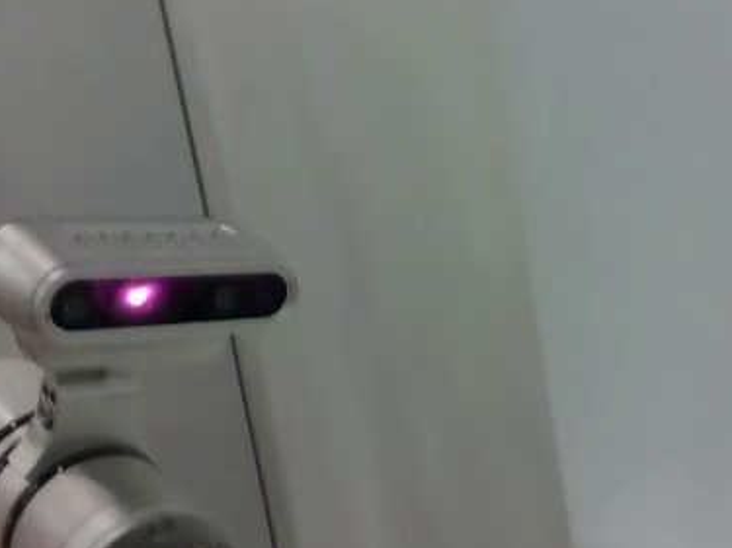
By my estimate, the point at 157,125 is 221.2 cm from the camera.
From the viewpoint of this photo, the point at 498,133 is 119.4 cm away.
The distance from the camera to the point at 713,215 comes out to 70.0 cm.
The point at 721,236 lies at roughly 69.8 cm from the camera.
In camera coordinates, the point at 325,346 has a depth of 179.8 cm.
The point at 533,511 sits 126.9 cm from the camera.
